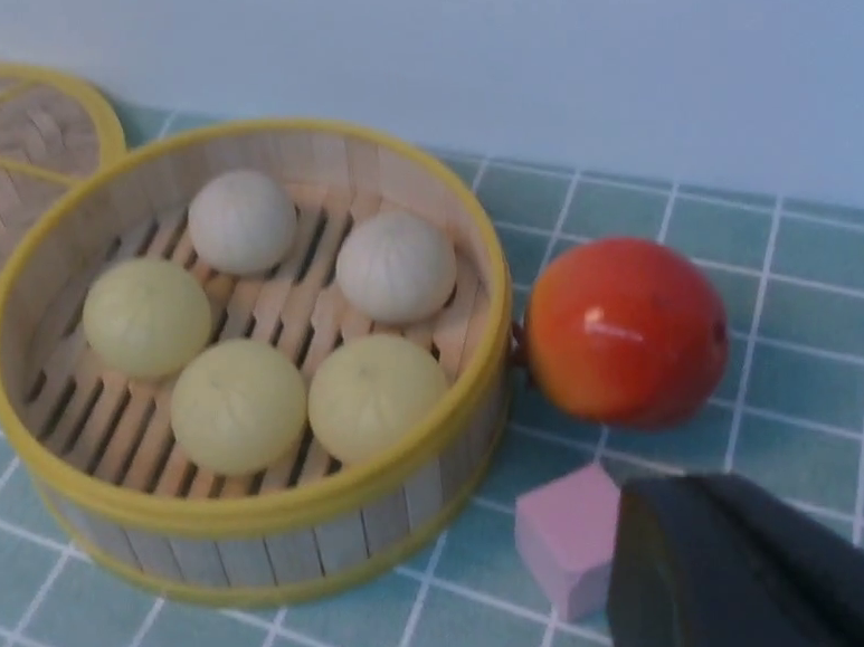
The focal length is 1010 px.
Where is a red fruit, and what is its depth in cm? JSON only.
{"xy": [627, 330], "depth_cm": 37.9}
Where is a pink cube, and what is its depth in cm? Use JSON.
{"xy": [568, 511], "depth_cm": 37.0}
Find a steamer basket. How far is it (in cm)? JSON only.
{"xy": [269, 539], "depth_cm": 36.6}
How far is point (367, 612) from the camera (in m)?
0.393
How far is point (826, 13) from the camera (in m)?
0.430
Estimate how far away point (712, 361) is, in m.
0.388
